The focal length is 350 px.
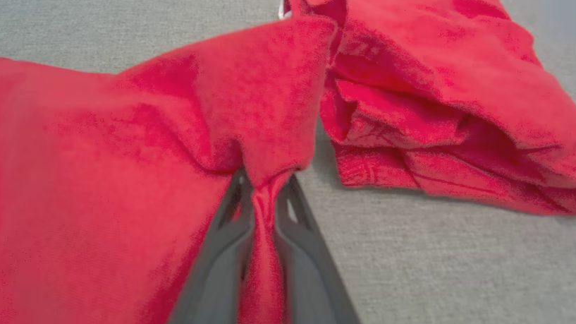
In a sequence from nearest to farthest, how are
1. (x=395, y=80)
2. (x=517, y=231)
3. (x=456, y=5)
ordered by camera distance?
1. (x=395, y=80)
2. (x=517, y=231)
3. (x=456, y=5)

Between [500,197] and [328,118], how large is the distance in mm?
92

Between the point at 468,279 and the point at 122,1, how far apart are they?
276mm

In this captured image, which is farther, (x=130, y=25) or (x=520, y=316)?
(x=130, y=25)

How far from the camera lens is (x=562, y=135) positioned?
14.4 cm

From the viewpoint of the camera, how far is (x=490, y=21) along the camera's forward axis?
0.715 feet

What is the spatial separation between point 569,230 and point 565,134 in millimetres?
63

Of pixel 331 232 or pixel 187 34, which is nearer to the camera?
pixel 331 232

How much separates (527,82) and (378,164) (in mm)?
79

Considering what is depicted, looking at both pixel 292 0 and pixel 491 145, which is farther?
pixel 292 0

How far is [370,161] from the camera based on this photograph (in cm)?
16.0

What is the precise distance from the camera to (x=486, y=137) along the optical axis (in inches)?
6.06

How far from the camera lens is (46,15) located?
22.5 centimetres

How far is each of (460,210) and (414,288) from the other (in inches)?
1.88

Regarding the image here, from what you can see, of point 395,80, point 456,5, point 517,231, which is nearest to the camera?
point 395,80

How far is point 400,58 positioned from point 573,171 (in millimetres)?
89

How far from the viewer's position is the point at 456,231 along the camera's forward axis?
0.17 metres

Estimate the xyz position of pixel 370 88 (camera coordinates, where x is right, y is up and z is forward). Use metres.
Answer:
(0.035, 0.032, 0.149)

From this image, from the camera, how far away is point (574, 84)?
245 millimetres

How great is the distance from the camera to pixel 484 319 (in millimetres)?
151

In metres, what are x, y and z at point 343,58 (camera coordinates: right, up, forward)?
(0.023, 0.042, 0.143)

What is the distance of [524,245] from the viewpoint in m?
0.17

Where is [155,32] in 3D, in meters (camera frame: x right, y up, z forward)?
(-0.087, 0.086, 0.222)
